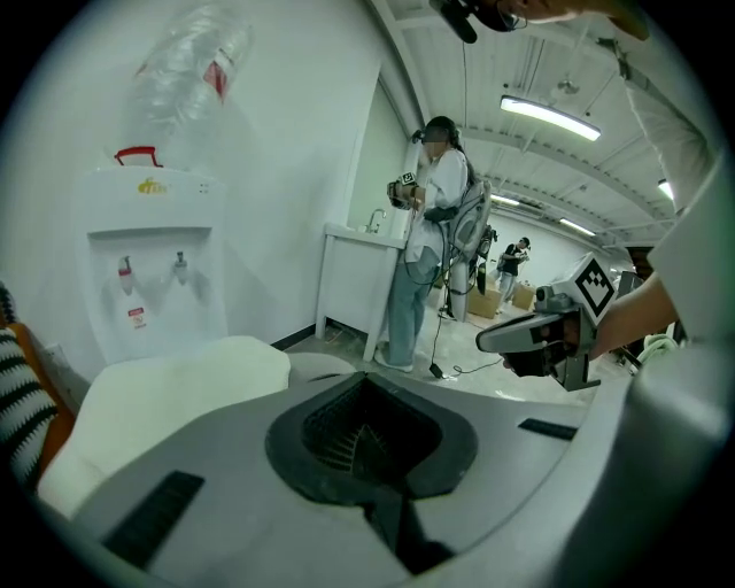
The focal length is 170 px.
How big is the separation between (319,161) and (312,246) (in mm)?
503

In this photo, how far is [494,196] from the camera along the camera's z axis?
3289 mm

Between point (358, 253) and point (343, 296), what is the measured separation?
0.306 m

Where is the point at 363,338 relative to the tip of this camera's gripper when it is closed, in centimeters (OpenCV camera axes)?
(-0.2, 35.8, 131.5)

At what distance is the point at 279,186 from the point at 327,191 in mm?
357

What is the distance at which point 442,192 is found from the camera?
719 millimetres

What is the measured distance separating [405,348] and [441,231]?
0.743m

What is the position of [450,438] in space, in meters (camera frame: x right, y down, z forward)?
(0.028, 0.047, 0.041)

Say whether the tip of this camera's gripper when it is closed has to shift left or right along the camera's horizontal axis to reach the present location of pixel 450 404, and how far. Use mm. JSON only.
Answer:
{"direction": "right", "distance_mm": 28}

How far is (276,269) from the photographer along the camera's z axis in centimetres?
83.9

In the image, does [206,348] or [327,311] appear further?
[327,311]

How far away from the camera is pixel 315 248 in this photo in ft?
3.457

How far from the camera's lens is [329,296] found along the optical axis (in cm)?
118.3

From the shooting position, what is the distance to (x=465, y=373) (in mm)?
1157

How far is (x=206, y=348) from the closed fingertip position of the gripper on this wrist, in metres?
0.354

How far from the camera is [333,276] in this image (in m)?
1.131

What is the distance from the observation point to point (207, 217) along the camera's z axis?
0.266 metres

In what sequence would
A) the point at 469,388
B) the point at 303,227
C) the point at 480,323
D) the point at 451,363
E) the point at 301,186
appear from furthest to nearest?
the point at 480,323
the point at 451,363
the point at 469,388
the point at 303,227
the point at 301,186

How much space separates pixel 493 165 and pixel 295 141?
394.6 centimetres

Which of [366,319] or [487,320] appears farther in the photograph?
[487,320]

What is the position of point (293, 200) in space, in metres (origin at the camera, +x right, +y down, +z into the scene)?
(-0.353, -0.455, 0.792)

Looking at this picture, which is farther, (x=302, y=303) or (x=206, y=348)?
(x=302, y=303)

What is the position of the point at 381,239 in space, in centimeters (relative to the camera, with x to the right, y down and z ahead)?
(10.5, -27.7, 92.9)

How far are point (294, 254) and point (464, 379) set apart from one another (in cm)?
144.4

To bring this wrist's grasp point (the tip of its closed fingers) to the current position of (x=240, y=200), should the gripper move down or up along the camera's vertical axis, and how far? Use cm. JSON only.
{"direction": "up", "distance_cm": 41.1}

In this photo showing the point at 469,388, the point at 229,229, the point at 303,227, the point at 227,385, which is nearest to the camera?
the point at 227,385

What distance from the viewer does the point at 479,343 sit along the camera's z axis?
0.180 meters
